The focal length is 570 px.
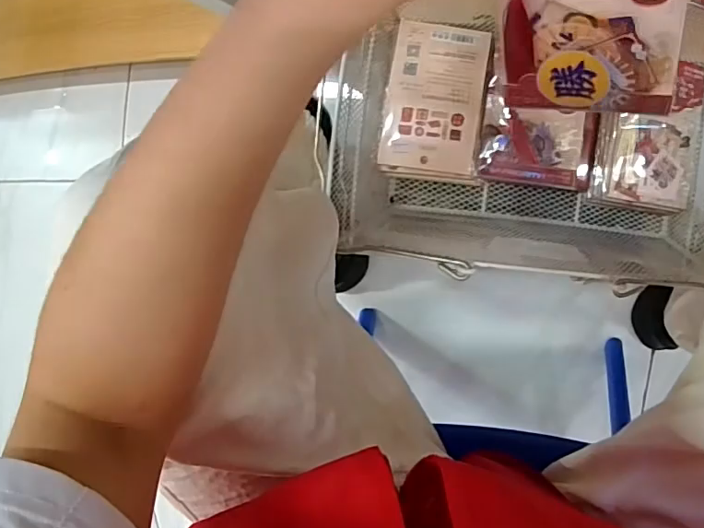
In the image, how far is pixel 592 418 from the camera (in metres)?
0.698

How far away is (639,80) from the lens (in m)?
0.272

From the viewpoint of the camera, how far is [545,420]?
717 mm

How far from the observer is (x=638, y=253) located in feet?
1.754

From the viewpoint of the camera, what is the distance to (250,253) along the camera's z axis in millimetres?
313

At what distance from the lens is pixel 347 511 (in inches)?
8.36

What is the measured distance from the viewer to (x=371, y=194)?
58.1cm

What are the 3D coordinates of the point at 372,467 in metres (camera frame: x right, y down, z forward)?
(0.006, 0.088, 0.238)

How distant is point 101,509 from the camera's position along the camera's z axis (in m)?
0.177

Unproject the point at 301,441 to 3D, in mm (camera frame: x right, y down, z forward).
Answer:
(-33, 101, 319)

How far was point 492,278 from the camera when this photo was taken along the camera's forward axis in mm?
707
